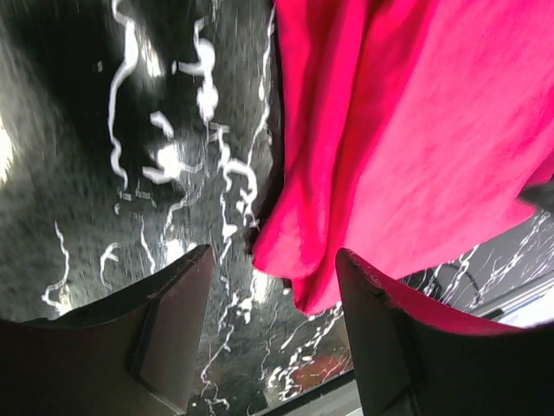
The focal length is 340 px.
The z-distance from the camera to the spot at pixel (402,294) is 9.2 cm.
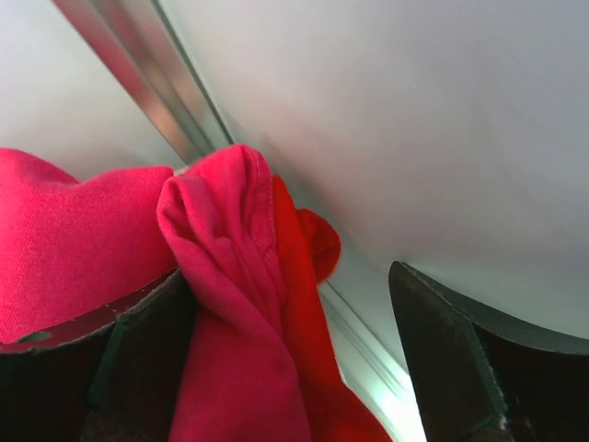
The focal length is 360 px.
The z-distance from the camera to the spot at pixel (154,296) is 10.5 cm.
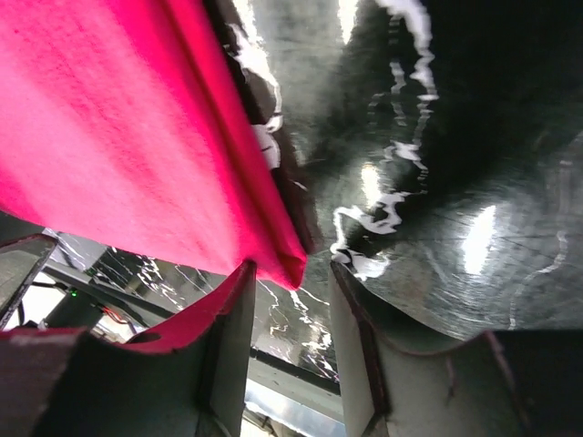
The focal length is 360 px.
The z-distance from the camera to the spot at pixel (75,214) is 18.8 cm.
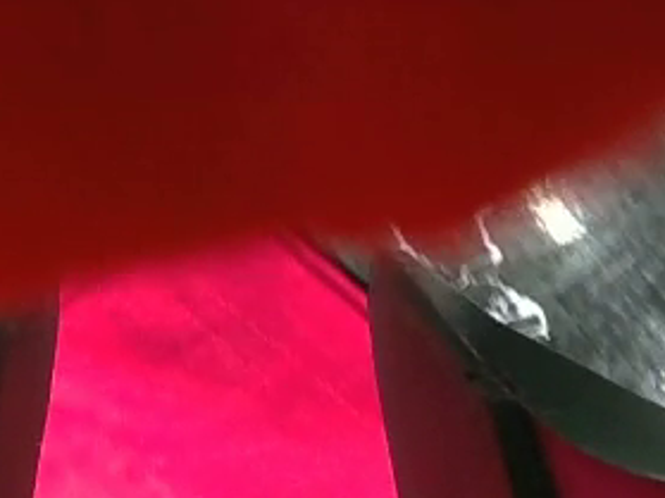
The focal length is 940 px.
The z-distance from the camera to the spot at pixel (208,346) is 18.5 cm.
